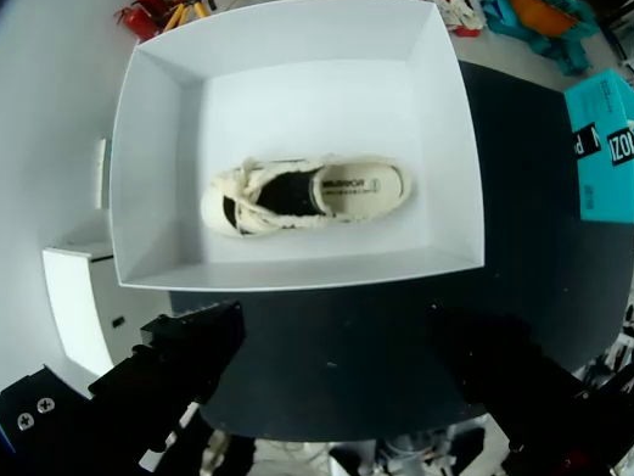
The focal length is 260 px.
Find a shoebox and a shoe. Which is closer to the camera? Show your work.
Shoebox: at (342, 76), depth ~ 33.9 cm
Shoe: at (258, 197), depth ~ 28.4 cm
Compare the depths: 28.4 < 33.9
Closer: shoe
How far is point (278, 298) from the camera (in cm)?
34.3
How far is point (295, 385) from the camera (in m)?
0.345
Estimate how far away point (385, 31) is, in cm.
26.4
